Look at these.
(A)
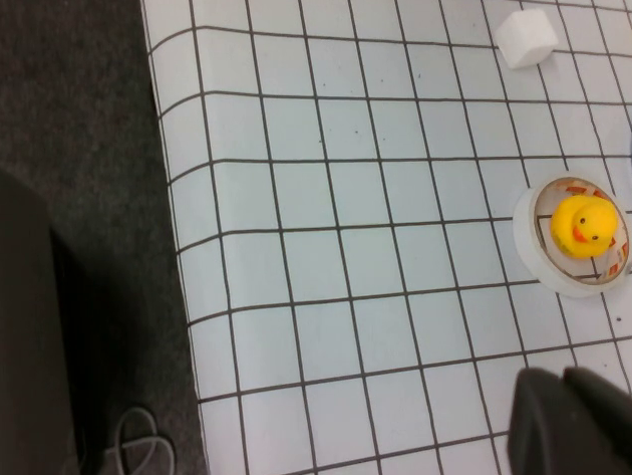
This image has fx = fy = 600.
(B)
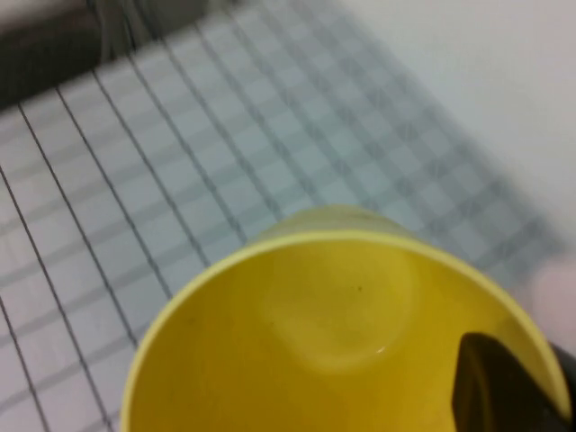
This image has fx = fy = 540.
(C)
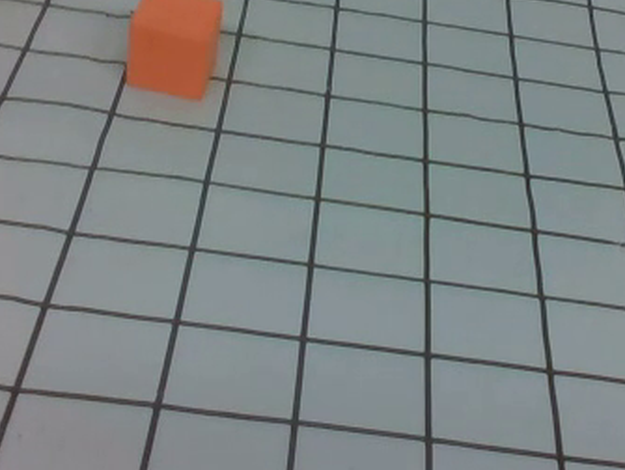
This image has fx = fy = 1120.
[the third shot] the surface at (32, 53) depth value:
52 centimeters
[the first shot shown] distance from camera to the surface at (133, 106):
111 centimeters
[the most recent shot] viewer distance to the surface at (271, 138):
50 centimeters
